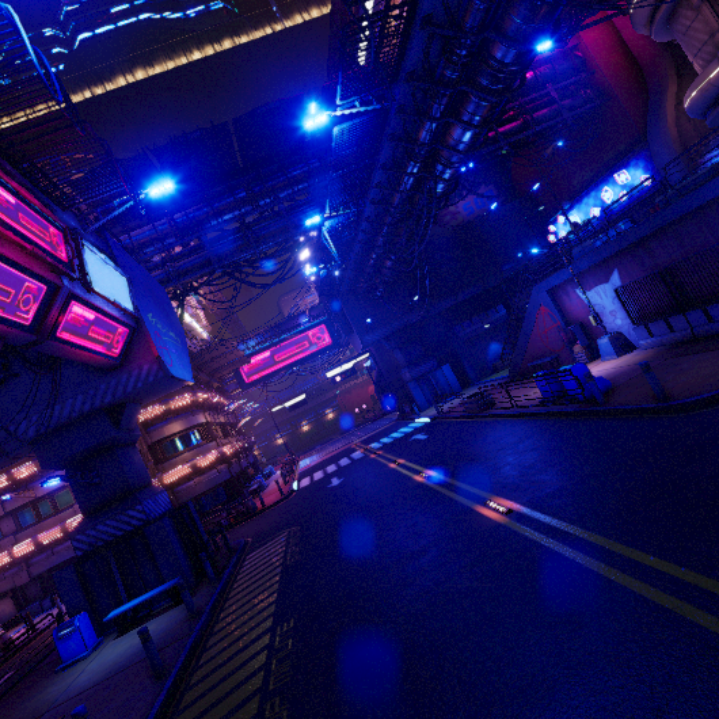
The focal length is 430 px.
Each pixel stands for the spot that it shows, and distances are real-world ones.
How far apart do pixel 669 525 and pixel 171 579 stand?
14972 mm

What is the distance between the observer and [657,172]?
2886cm

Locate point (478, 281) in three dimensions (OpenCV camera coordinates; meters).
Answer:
(10.92, -7.27, 40.82)

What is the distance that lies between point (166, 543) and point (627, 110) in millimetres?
36779

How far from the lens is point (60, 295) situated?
35.4ft

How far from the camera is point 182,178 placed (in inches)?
952

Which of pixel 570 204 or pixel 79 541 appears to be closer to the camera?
pixel 79 541

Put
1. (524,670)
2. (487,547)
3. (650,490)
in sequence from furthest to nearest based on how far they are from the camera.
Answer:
(487,547) → (650,490) → (524,670)

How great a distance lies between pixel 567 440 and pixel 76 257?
48.3ft

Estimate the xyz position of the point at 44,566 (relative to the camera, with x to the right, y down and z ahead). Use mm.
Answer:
(-21058, 13765, 28099)

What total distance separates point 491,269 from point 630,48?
685 inches

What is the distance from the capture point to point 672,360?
14.9 meters

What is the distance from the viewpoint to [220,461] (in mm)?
33053

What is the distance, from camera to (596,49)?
98.6ft

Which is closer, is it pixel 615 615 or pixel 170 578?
pixel 615 615

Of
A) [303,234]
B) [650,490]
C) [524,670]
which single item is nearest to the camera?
[524,670]

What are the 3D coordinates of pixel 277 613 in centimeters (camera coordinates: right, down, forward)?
(-195, 595, 1015)

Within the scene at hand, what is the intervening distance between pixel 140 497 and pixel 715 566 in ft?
54.7

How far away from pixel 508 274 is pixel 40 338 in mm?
37367

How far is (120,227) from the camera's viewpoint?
971 inches

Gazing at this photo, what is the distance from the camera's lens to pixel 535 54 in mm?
13372

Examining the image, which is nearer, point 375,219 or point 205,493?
point 375,219

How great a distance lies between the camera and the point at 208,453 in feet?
102
